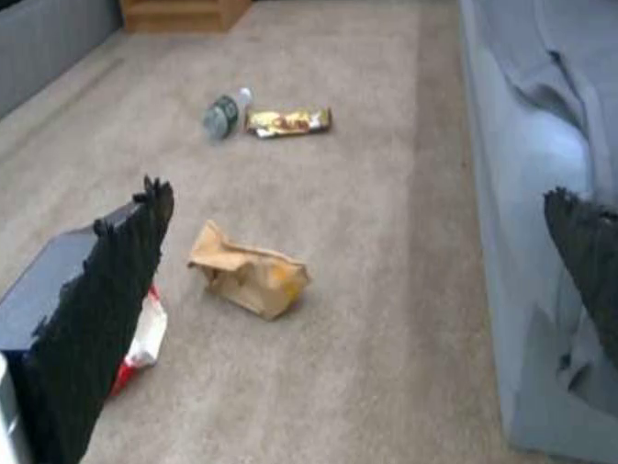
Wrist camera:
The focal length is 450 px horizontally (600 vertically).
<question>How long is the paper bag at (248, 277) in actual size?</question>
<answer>17.5cm</answer>
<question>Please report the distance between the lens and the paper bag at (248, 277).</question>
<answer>66.3cm</answer>
